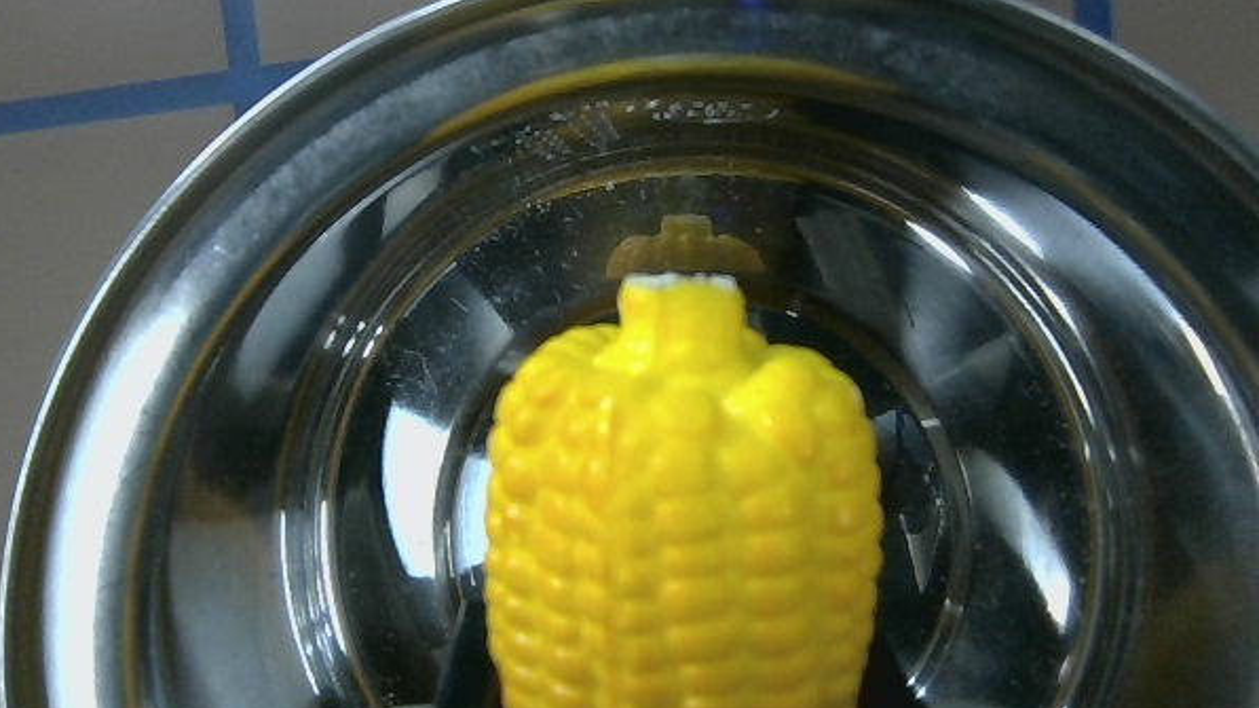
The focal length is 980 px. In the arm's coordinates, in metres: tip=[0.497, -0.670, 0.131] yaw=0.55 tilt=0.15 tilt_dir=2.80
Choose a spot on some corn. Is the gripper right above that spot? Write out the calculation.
Corn: pixel (683, 520)
Going straight down, the gripper lands at: (660, 654)
Error right in the image ≈ 0.005 m
Error up in the image ≈ 0.032 m
Image right, in the arm's axes = (cos(yaw), sin(yaw)) = (cos(0.55), sin(0.55)) = (0.853, 0.523)
Image up, in the arm's axes = (-sin(yaw), cos(yaw)) = (-0.523, 0.853)
Move = error right × image right + error up × image up = 0.005 × (0.853, 0.523) + 0.032 × (-0.523, 0.853) = (-0.012, 0.030) m
Goal = tip + move = (0.497, -0.670) + (-0.012, 0.030) = (0.485, -0.640) m
Distance to move = √((-0.012)² + 0.030²) = 0.032 m
Lined up (within 0.02 m)? 0.032 ≥ 0.02, so no
